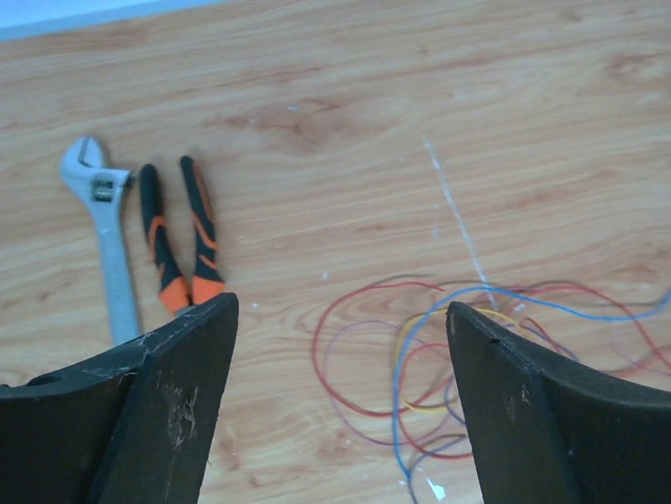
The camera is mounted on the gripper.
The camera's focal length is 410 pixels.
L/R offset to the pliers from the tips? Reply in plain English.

To be in line with the pliers, the fingertips should slide 0.135 metres left.

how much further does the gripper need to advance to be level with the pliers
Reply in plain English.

Measured along the approach axis, the fingertips are short of the pliers by 0.102 metres.

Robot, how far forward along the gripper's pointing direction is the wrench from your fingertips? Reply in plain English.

Ignoring sideways offset, the wrench is ahead of the fingertips along the tool axis by 0.194 metres.

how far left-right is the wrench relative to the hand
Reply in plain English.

I need to move sideways to line up with the wrench, and the move is 0.220 metres left.

